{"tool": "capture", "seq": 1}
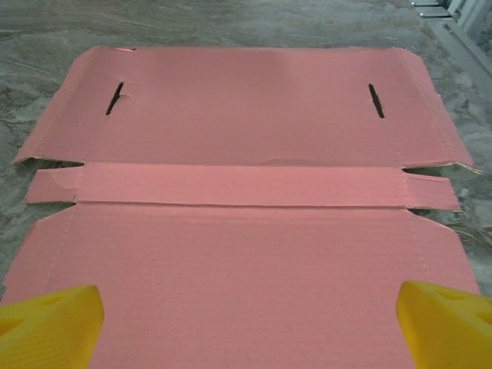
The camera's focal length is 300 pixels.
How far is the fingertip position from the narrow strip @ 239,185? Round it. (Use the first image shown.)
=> 4 inches.
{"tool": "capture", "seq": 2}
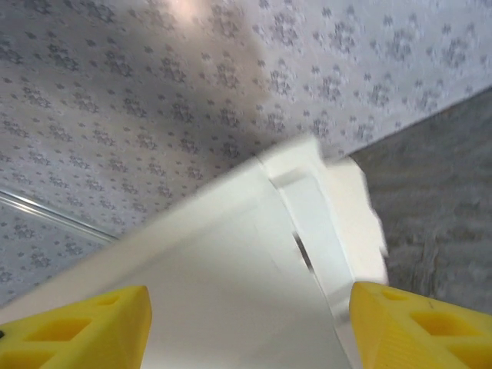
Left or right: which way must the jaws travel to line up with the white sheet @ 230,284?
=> Left.
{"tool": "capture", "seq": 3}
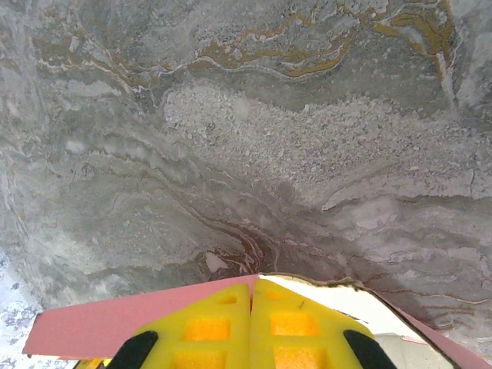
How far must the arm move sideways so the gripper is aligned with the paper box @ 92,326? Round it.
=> Left: 3 inches.
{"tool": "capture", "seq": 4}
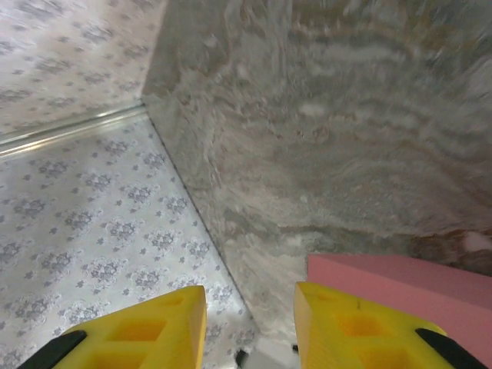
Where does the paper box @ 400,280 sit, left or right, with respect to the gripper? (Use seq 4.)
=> Right.
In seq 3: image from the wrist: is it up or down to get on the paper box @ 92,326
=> Down.
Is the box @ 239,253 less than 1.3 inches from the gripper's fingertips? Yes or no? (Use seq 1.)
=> No.
